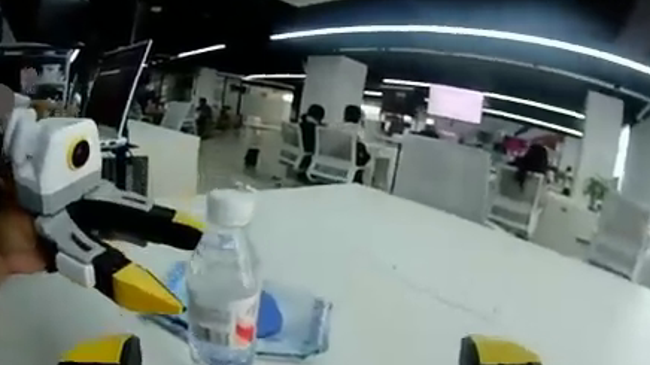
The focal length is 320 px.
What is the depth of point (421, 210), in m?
1.095
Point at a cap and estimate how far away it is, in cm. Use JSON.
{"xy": [230, 209], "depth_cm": 20.4}
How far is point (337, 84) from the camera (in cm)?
478.8
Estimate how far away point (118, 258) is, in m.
0.188
